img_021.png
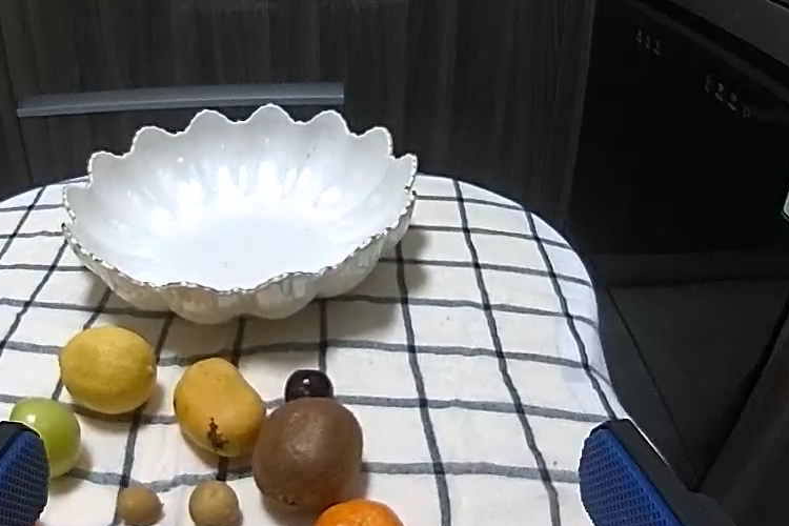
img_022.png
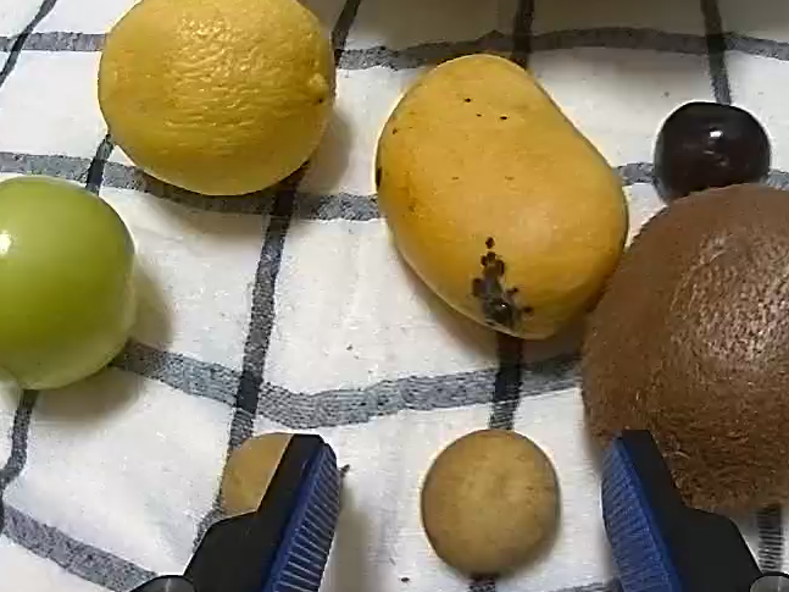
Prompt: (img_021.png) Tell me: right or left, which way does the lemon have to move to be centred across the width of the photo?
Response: Right

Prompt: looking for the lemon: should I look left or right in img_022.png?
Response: Left

